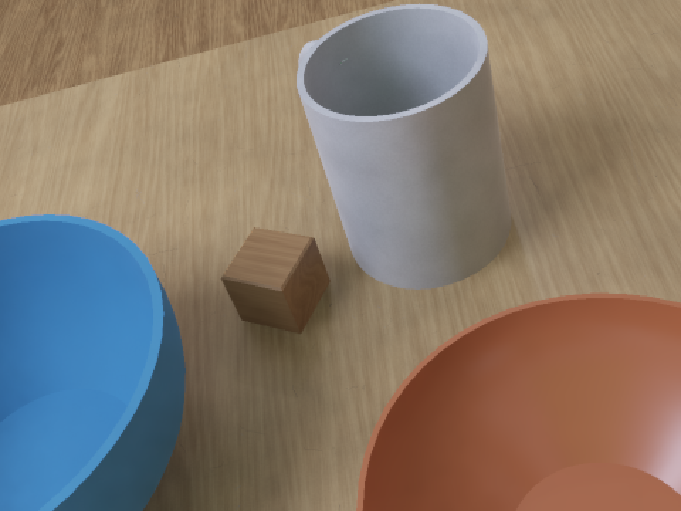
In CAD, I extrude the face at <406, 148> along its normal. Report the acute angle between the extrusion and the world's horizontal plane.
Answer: 0°.
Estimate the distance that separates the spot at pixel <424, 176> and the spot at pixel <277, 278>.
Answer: 0.076 meters.
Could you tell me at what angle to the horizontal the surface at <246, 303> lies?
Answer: 90°.
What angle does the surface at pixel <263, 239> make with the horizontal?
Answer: 0°.
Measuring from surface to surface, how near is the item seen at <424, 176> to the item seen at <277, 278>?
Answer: 0.015 meters.
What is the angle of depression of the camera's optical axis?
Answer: 45°.
